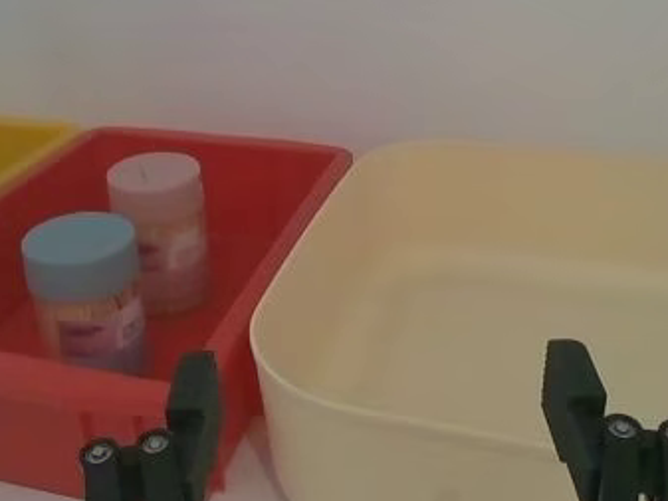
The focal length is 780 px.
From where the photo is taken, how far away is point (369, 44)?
1.712 ft

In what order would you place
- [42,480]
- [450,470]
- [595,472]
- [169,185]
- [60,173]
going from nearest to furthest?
[595,472] < [450,470] < [42,480] < [169,185] < [60,173]

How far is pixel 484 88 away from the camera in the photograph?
517mm

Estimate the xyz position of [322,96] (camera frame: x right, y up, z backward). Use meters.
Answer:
(-0.008, 0.110, -0.548)

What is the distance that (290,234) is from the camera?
38.2 cm

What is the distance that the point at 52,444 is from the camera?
0.313 metres

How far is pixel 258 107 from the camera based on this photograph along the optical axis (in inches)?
22.17

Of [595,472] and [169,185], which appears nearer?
[595,472]

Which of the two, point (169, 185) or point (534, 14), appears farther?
point (534, 14)

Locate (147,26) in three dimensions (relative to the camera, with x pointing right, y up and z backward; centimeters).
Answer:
(-13.4, 16.2, -55.4)

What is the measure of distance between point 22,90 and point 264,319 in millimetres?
387

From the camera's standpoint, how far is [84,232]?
35.6 centimetres

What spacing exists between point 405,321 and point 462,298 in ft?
0.136

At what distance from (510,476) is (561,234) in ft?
0.832

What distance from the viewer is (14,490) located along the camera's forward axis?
336 mm

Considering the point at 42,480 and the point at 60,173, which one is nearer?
the point at 42,480

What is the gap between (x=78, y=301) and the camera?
0.342 metres

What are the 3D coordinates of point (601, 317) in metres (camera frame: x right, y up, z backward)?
(0.151, -0.037, -0.439)

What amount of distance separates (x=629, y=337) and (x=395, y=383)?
0.133 meters

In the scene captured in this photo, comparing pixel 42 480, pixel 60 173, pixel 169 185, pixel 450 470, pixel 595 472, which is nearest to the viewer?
pixel 595 472

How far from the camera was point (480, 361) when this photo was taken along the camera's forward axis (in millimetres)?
415

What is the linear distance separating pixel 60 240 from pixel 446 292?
224 mm

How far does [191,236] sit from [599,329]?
9.03 inches
